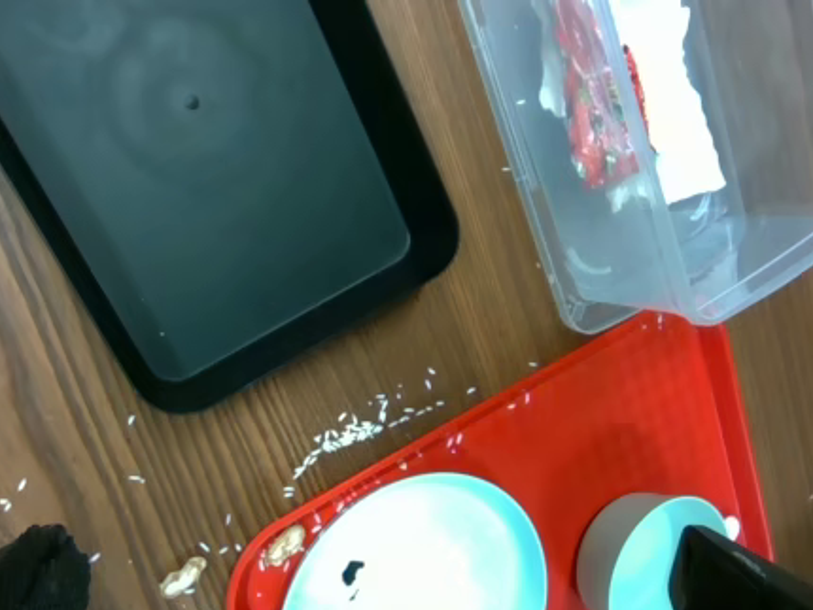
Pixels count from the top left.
1. State which way the red tray at (619, 423) must move sideways for it to be horizontally centred in the photo.
A) left
B) right
A
2. If the light blue plate at (447, 592) had to go to where the red tray at (619, 423) is, what would the move be in the camera's left/right, up/down and forward/back directions?
A) right: 13.3 centimetres / up: 10.0 centimetres / forward: 5.8 centimetres
B) left: 13.3 centimetres / down: 10.0 centimetres / forward: 5.8 centimetres
C) left: 13.3 centimetres / up: 10.0 centimetres / forward: 5.8 centimetres
D) right: 13.3 centimetres / down: 10.0 centimetres / forward: 5.8 centimetres
A
3. Should the gripper move to the right or to the left in order to pull away from the black tray at (275, 148)?
A) left
B) right
B
4. Picture-wise, is the red tray at (619, 423) up or down from the black tray at (275, 148)?
A) down
B) up
A
